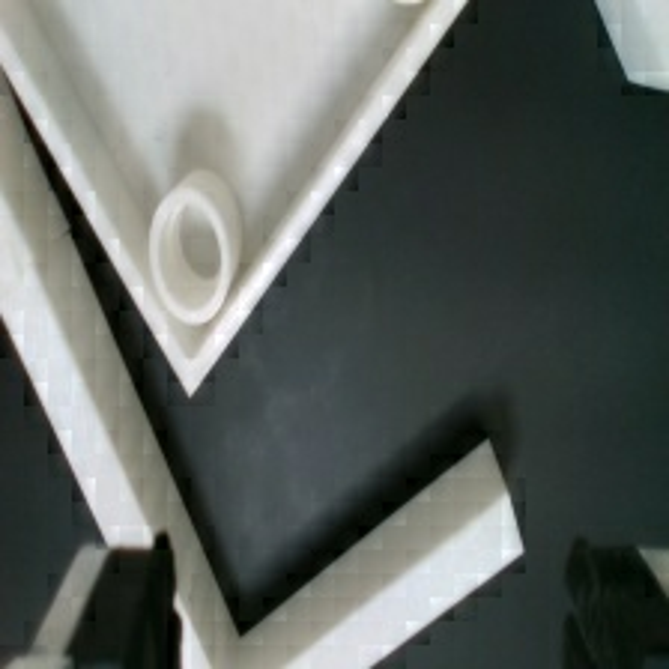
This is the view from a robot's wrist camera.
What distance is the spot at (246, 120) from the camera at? 0.211 metres
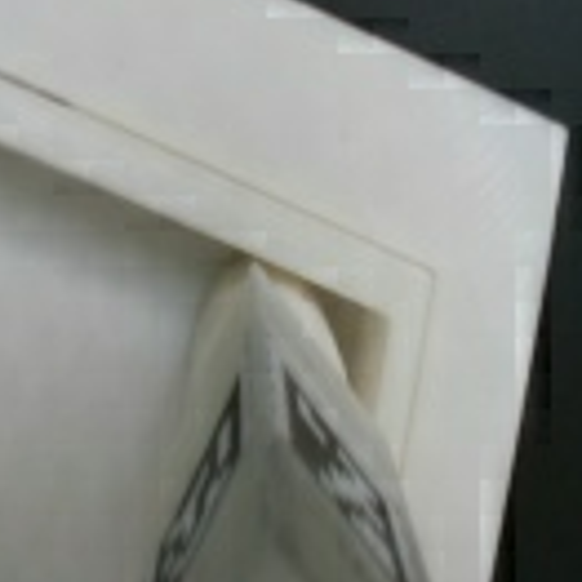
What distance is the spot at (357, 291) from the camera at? 0.131 metres
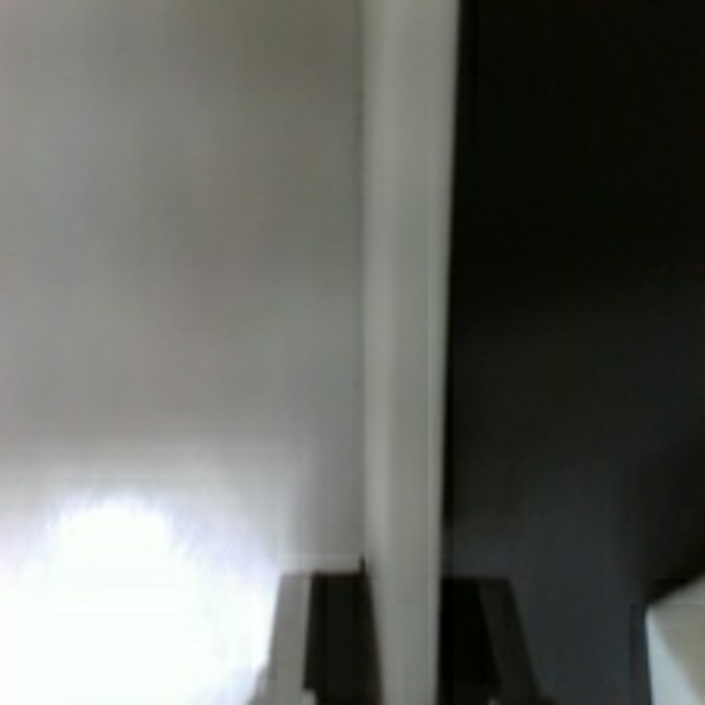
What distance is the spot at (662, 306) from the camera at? 0.095 metres
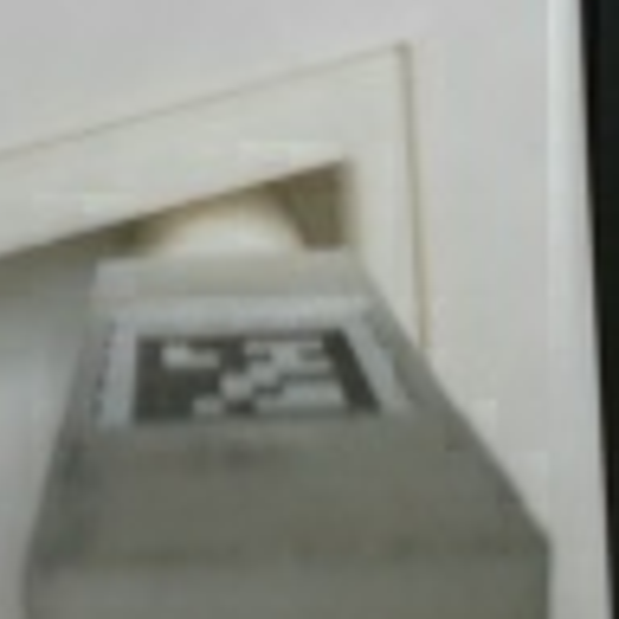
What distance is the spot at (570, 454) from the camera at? 0.132 metres
